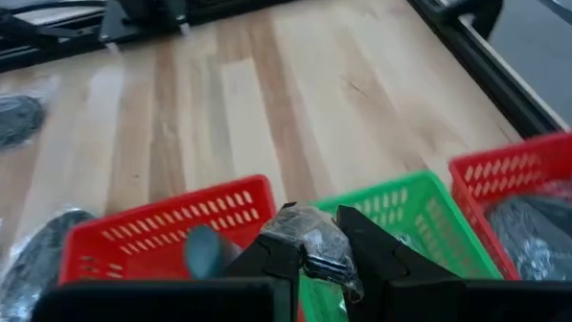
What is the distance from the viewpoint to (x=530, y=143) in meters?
0.217

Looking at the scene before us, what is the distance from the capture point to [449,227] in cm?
20.4

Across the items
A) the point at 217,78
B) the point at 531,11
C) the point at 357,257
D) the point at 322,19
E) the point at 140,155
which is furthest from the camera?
the point at 531,11

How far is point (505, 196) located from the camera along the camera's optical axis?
0.246 metres

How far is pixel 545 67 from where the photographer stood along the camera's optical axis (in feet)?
4.748

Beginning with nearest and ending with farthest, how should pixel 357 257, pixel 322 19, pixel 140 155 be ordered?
pixel 357 257 < pixel 140 155 < pixel 322 19

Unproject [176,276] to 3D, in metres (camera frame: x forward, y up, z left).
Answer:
(0.254, -0.095, 0.090)

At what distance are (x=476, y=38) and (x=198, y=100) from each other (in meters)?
0.324

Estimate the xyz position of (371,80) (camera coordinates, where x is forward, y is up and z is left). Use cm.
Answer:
(35.1, 9.2, -9.7)

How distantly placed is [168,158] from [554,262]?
1.104 ft

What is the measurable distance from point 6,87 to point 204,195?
15.94 inches

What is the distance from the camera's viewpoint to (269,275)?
0.059m

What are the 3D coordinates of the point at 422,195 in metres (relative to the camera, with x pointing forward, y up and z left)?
(0.224, -0.026, -0.099)

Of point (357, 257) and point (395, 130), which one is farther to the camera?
point (395, 130)

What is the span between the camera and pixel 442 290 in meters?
0.041

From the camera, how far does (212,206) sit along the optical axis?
0.795ft

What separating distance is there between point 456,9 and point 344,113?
18.6 cm

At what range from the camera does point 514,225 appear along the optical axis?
227mm

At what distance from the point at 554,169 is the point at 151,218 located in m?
0.314

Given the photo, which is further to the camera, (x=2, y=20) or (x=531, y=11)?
(x=531, y=11)

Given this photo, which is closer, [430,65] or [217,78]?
[430,65]

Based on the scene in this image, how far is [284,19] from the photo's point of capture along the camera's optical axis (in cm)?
43.8

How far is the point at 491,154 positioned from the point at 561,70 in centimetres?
171.0
